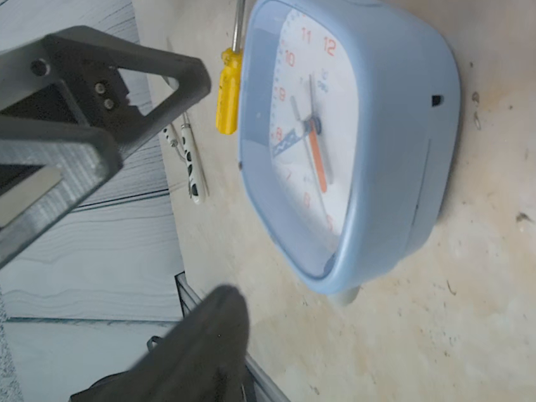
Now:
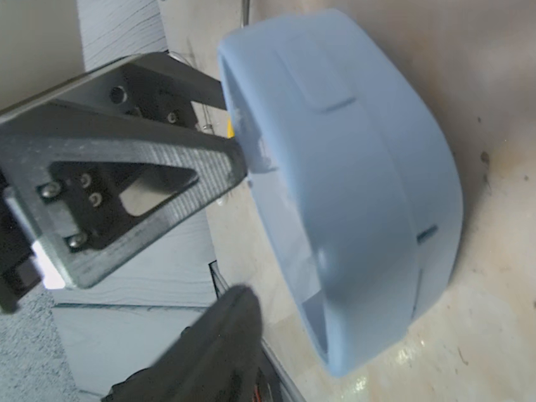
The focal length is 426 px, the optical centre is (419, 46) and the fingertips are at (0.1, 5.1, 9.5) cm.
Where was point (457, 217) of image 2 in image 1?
[452, 145]
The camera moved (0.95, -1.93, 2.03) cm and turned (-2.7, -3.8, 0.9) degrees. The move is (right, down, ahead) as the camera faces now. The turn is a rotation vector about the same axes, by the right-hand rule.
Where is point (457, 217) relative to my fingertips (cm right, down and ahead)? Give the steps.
Same point in image 1: (452, 145)
Lens distortion: small
Without the rotation = (452, 145) rotated by (2.7, 3.8, -0.9) degrees = (482, 124)
Shift in y = 124 - 217 = -93 px
Pixels from centre = 124 - 46 = 78 px
Depth = (focal length * move down - pixels from centre * move ahead) / shift = (426 * (-1.93) - 78 * 2.03) / (-93) = (-822.18 - 158.34) / (-93) = -980.52 / (-93) = 10.5 cm
Right of the camera ≈ 0.9 cm
Down from the camera ≈ 3.9 cm
Offset = (right, down, depth) - fingertips = (0.9, 3.9, 10.5) - (0.1, 5.1, 9.5) = (0.8, -1.2, 1.0) cm
Is that point where the fingertips would close? maybe
